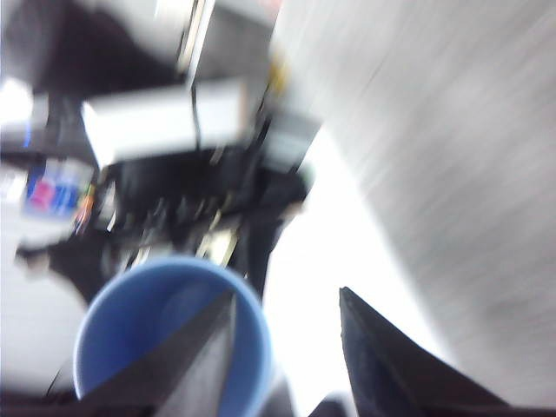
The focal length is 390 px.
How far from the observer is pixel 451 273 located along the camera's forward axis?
0.273 meters

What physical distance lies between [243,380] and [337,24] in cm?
46.7

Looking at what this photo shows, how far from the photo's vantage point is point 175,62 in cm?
24.9

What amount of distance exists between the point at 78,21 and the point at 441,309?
288 millimetres

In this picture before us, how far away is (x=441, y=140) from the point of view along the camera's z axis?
0.304 m

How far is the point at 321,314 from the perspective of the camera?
421 mm

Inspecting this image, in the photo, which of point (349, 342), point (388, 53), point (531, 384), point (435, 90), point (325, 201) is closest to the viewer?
point (349, 342)

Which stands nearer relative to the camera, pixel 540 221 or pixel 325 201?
pixel 540 221

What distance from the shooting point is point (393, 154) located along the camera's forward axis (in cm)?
35.7

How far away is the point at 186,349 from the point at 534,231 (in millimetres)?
215

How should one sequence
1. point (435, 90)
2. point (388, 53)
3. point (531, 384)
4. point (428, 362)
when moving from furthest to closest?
point (388, 53) > point (435, 90) > point (531, 384) > point (428, 362)

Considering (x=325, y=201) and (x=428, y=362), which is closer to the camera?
(x=428, y=362)

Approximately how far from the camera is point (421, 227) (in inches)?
12.10

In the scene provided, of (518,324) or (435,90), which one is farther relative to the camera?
(435,90)

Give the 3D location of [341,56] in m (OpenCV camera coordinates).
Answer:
(0.069, -0.185, 0.484)

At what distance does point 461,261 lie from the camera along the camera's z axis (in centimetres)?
26.7

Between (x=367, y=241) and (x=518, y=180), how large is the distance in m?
0.150

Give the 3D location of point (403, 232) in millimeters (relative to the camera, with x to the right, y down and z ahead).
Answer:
(97, 21, 325)

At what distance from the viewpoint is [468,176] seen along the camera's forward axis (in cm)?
27.5

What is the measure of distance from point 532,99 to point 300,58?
0.427 m

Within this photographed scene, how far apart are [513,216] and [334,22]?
386mm

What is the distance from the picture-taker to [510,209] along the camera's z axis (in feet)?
0.791

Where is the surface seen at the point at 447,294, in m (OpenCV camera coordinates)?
(0.112, 0.060, 0.272)
